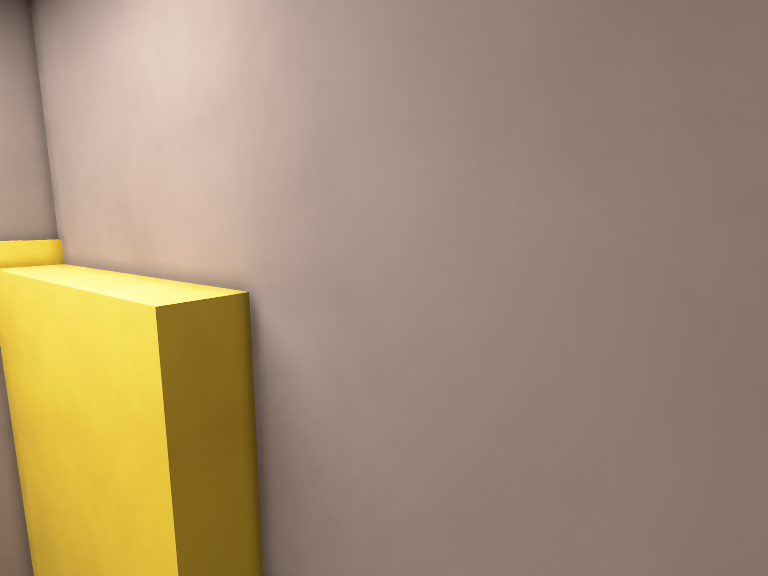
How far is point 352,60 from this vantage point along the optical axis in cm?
60.8

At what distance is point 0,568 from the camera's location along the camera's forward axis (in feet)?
4.384

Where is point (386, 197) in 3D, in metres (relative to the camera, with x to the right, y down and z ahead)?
(0.004, -0.130, 0.603)

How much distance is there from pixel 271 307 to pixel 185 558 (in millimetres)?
478

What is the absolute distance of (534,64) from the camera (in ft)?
1.528

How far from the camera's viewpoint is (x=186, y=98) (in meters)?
0.861

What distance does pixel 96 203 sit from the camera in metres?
1.177

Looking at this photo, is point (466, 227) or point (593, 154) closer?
point (593, 154)

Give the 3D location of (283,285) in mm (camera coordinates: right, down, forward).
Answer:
(-182, -5, 758)

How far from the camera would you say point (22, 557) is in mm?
1381

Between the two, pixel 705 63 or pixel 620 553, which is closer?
pixel 705 63

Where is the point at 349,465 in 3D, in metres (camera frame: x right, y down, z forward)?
(-0.059, 0.304, 0.716)

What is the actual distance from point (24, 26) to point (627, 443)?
185.0 cm

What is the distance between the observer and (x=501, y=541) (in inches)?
22.21

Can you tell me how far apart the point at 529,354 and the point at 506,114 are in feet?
0.942

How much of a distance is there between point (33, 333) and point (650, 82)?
1.374 m

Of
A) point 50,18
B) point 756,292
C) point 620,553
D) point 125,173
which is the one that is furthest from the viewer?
point 50,18

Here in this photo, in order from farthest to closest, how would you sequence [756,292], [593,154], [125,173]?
1. [125,173]
2. [593,154]
3. [756,292]

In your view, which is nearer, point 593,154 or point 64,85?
point 593,154

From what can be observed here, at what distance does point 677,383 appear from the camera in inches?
16.72

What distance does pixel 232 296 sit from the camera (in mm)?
790

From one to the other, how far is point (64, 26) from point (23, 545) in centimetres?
161.7

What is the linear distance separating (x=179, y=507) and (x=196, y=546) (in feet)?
0.321
